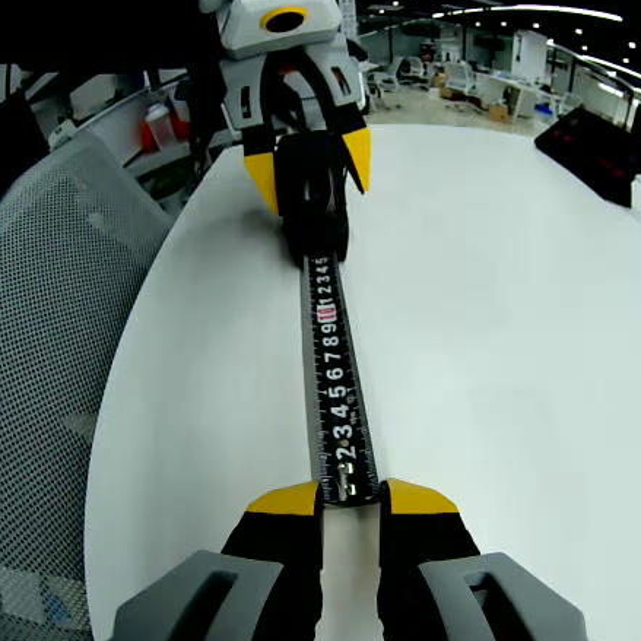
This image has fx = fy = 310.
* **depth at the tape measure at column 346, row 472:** 0.118 m.
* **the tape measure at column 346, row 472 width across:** 0.025 m.
